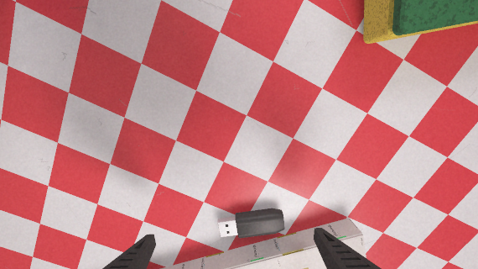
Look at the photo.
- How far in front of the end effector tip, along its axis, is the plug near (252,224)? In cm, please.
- That'd be 1.8 cm.
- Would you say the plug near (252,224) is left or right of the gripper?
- Going by the photo, right.
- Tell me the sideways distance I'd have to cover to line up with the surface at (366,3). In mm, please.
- Approximately 63 mm to the right.
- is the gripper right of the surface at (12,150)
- yes
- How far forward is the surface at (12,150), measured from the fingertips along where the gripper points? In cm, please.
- Roughly 2.6 cm.
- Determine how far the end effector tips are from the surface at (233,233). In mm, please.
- Around 25 mm, I'd say.
